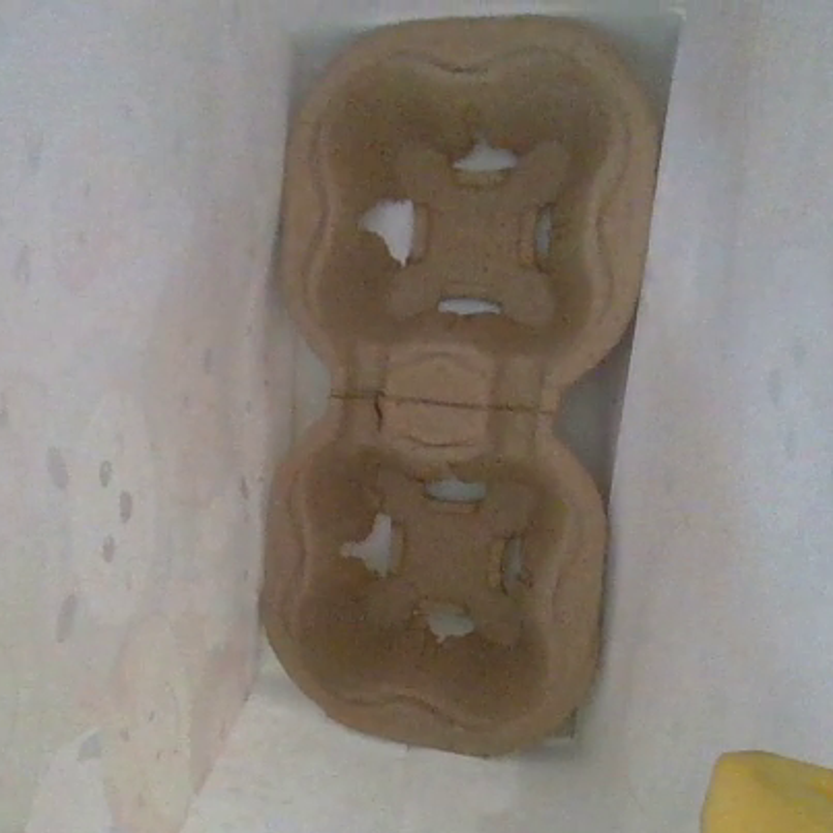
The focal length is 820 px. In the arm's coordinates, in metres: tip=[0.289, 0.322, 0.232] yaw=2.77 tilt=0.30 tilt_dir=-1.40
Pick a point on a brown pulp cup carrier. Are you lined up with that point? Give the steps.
Brown pulp cup carrier: at (443, 393)
Where the gripper would land: (424, 482)
Gap right in the image ≈ 0.006 m
Gap up in the image ≈ 0.031 m
Image right, in the arm's axes = (cos(yaw), sin(yaw)) = (cos(2.77), sin(2.77)) = (-0.932, 0.363)
Image up, in the arm's axes = (-sin(yaw), cos(yaw)) = (-0.363, -0.932)
Move = gap right * image right + gap up * image up = 0.006 * (-0.932, 0.363) + 0.031 * (-0.363, -0.932) = (-0.017, -0.027) m
New position = tip + move = (0.289, 0.322) + (-0.017, -0.027) = (0.272, 0.295) m
Length of the move = sqrt((-0.017)^2 + (-0.027)^2) = 0.032 m
Lined up (within 0.02 m)? 0.032 >= 0.02, so no
